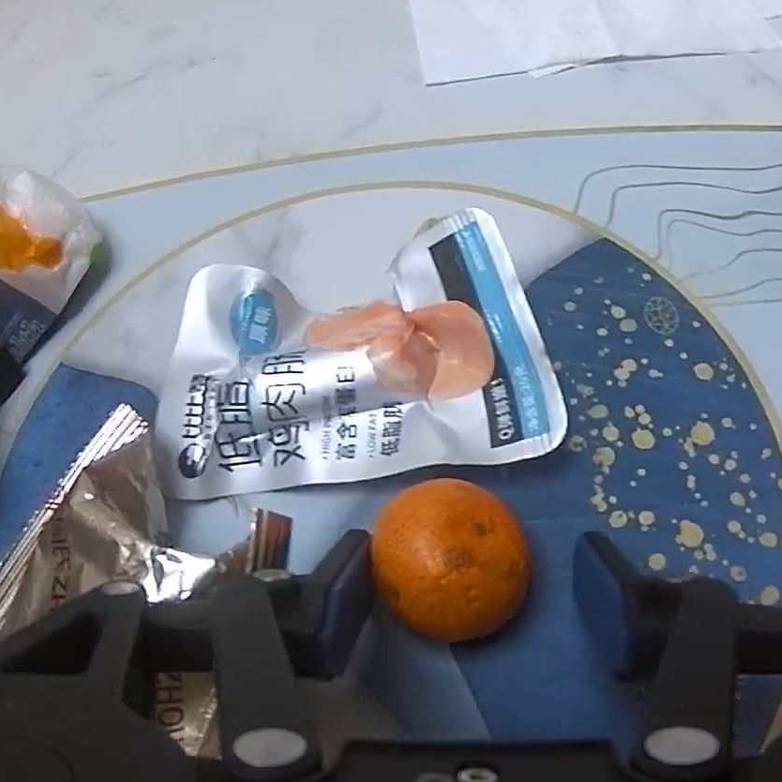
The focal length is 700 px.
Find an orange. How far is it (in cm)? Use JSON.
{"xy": [449, 553], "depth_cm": 13.4}
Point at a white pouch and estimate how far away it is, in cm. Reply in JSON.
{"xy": [267, 405], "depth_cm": 18.2}
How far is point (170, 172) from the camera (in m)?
0.259
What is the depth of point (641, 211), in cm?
22.6
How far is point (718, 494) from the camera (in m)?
0.176
